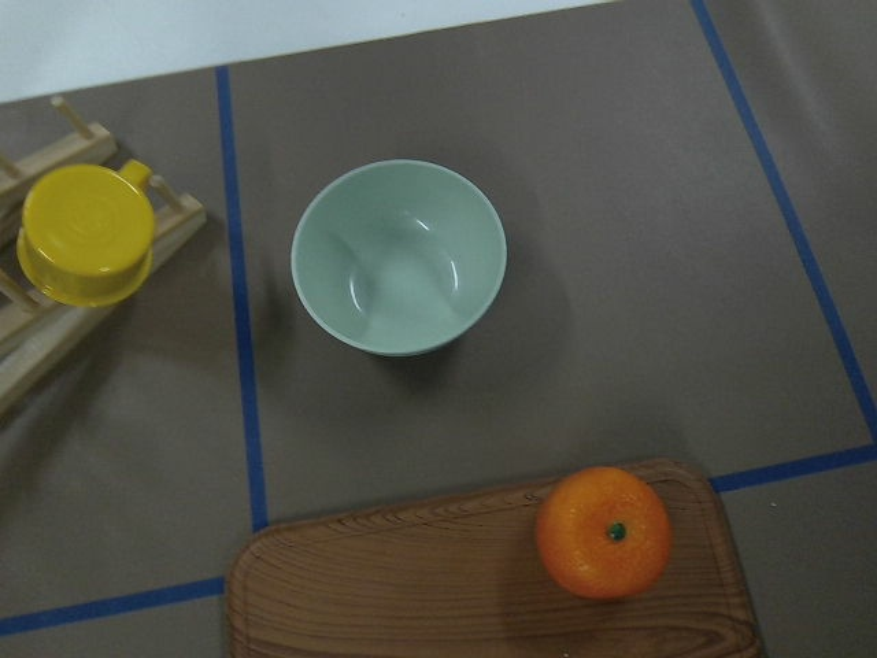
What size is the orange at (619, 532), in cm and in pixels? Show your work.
Actual span ≈ 7.3 cm
Opposite edges: (536, 532), (670, 532)
Span in pixels = 670 - 536 = 134 px
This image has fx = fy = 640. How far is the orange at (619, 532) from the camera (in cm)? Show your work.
Distance = focal length * actual span / span in pixels = 640 * 7.3 / 134 = 34.9 cm
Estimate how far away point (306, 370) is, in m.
0.442
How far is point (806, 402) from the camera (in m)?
0.428
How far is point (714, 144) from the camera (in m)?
0.499
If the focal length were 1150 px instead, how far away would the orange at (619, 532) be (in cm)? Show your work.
Distance = focal length * actual span / span in pixels = 1150 * 7.3 / 134 = 62.6 cm
